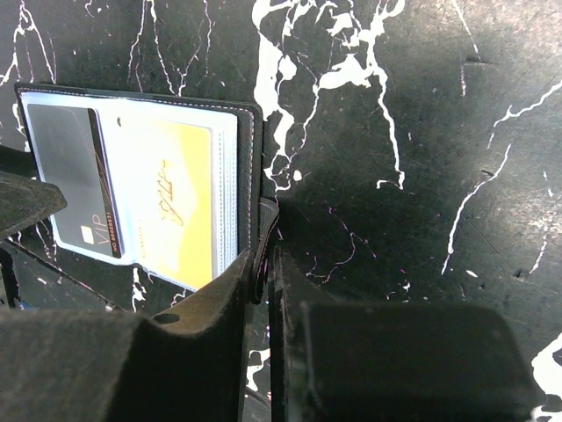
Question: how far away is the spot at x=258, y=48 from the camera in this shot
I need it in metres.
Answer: About 0.137 m.

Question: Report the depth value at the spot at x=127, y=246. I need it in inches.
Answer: About 7.8 in.

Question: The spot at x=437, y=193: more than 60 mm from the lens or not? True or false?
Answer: True.

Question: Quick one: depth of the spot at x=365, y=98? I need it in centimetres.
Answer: About 12.7 cm.

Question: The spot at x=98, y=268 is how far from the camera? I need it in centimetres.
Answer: About 24.0 cm.

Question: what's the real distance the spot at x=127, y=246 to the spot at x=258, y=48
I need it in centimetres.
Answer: About 13.1 cm.

